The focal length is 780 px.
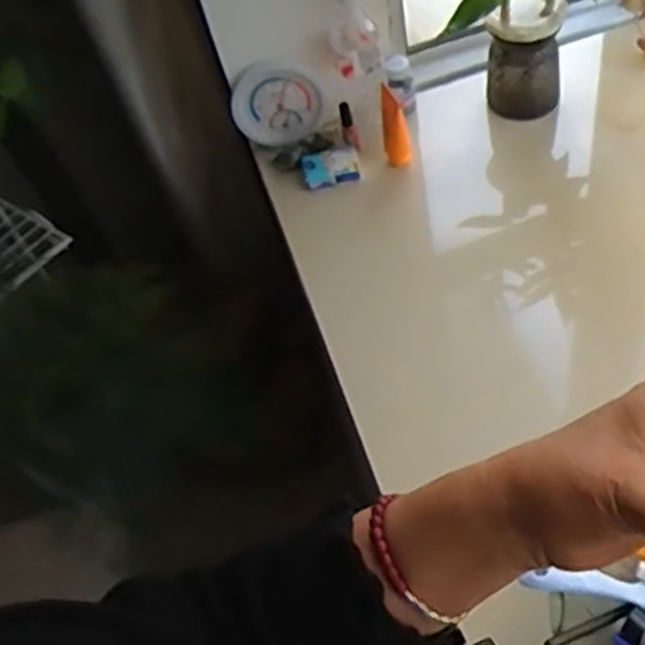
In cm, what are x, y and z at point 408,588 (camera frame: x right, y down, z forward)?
(3.9, 11.6, 35.8)

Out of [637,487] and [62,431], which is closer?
[637,487]

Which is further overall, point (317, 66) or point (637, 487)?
point (317, 66)

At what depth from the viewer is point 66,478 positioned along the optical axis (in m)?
1.322

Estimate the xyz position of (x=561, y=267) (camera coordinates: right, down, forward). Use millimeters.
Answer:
(423, -96, 1348)

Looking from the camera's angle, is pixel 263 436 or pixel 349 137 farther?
pixel 263 436

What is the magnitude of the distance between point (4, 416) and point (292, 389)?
1.345 feet

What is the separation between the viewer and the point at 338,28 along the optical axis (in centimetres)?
98.0

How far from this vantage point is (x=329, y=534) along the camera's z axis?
0.384 meters

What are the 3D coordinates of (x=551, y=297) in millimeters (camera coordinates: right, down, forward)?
(409, -44, 1365)

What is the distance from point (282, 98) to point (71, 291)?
367mm

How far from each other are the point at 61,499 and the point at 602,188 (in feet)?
3.442

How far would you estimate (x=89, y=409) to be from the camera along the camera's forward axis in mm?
1178

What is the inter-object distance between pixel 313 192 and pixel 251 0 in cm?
26.9

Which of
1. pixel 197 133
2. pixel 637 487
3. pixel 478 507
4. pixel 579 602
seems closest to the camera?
pixel 637 487

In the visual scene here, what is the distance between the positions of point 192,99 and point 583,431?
110.8cm

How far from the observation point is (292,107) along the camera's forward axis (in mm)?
1080

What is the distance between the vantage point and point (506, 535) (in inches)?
13.06

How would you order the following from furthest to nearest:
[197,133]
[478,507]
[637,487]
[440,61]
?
[197,133] → [440,61] → [478,507] → [637,487]

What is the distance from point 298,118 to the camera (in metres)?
1.092

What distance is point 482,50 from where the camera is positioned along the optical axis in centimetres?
114.5

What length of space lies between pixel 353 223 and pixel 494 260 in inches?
17.54

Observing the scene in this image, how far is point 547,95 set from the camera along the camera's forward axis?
3.415 ft
